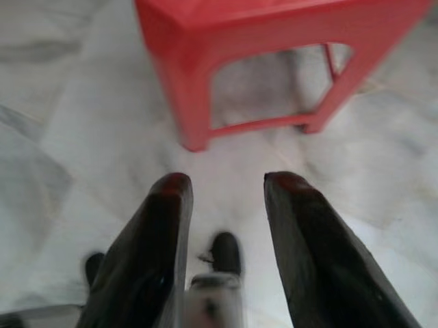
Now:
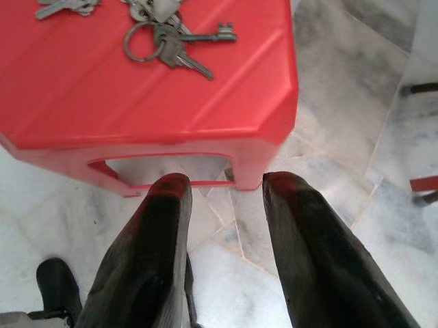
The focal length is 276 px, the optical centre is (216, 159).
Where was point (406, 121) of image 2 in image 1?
out of view
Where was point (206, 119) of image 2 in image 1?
out of view
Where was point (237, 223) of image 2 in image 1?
[307, 166]
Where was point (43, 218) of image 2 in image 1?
[116, 182]
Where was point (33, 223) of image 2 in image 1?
[107, 189]
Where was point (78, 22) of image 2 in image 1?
out of view
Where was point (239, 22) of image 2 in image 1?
out of view
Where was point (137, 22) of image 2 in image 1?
out of view
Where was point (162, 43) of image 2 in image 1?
out of view
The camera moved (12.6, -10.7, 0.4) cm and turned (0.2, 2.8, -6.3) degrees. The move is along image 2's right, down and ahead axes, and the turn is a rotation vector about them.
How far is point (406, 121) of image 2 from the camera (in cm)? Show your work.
Match in image 1: out of view, so can't triangulate
Depth by eye ≈ 66.5 cm
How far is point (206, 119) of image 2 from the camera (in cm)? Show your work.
Match in image 1: out of view, so can't triangulate
Depth by eye ≈ 21.6 cm
